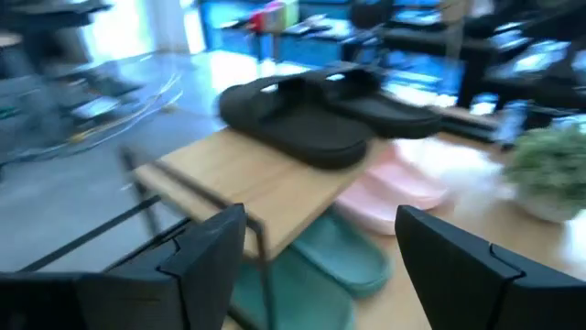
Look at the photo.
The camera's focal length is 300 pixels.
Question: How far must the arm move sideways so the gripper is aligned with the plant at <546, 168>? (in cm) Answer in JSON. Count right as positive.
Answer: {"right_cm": 32.6}

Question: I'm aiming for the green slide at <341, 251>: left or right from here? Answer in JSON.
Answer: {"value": "right"}

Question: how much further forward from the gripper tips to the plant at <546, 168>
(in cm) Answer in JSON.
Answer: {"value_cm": 27.5}

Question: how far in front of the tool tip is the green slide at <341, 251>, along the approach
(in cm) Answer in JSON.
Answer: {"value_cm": 22.1}

